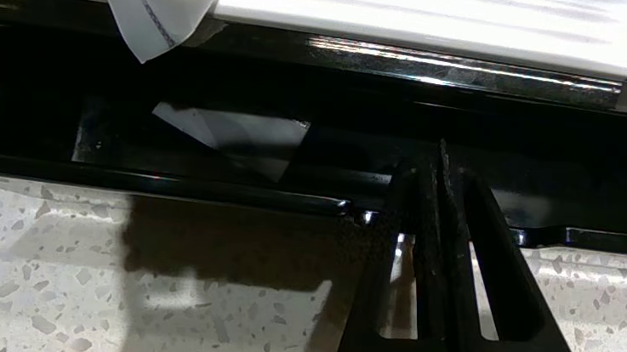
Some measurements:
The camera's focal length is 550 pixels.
Where along the depth axis is the spot at pixel (436,39), counting from the camera?

0.106 m

Any idea how far the spot at pixel (37,2) is from the spot at pixel (493,50)?

0.086 m

what depth is the spot at pixel (606,40) at

0.104 m

Which is the far one, the spot at pixel (127,265) or the spot at pixel (493,50)?

the spot at pixel (127,265)

Where along the depth axis is the spot at pixel (37,2), counting from the camera?

0.111 m

Give the depth of the spot at pixel (387,36) relative to the camera.

0.106 m

What distance is the spot at pixel (332,15) from the camera at?

0.107 m

